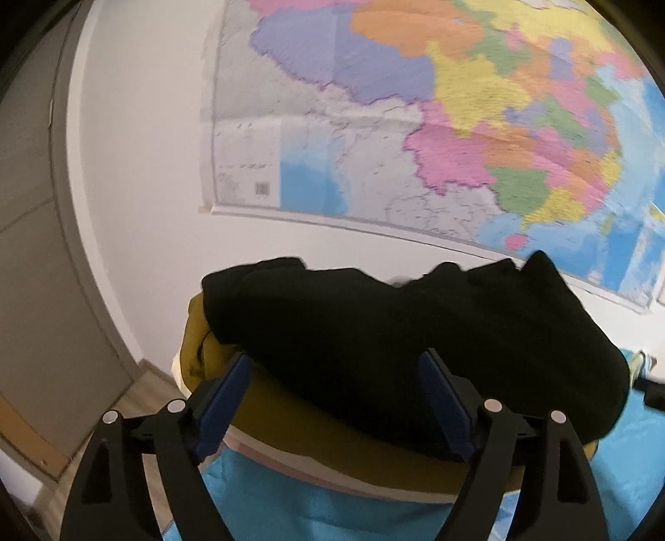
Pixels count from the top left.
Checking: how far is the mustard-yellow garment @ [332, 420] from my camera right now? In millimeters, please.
Around 157 mm.
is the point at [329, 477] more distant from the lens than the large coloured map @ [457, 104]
No.
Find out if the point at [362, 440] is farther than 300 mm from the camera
No.
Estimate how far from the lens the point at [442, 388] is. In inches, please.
The point at [442, 388] sits about 3.3 in away.
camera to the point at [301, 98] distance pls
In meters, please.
I'd say 0.303 m.
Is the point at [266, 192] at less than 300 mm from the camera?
No.
